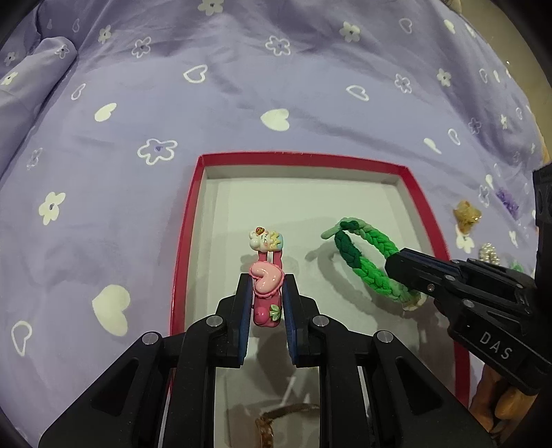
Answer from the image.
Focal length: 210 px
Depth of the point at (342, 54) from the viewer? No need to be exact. 0.26m
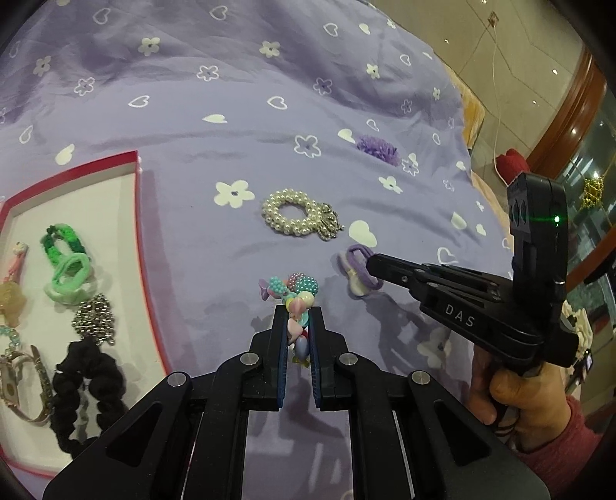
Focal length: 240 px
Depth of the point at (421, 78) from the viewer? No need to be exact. 0.47m
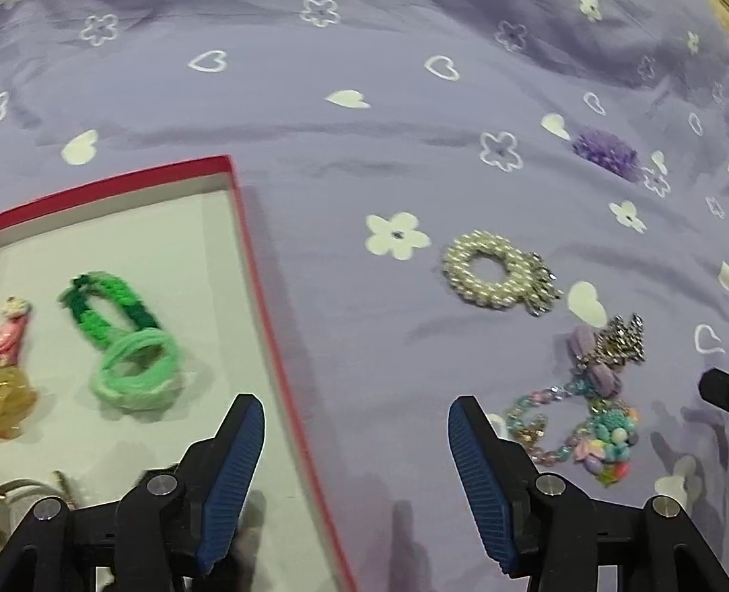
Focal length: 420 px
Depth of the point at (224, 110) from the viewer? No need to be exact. 0.31m
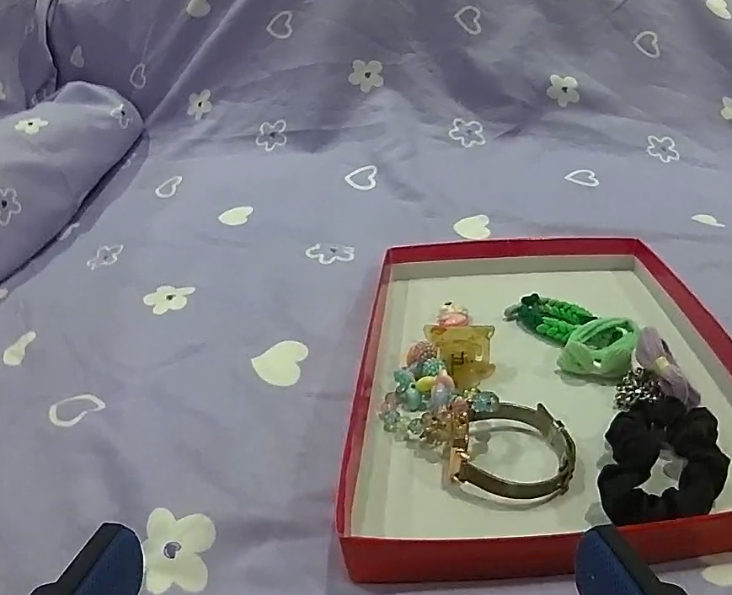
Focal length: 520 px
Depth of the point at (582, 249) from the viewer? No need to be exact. 0.41m
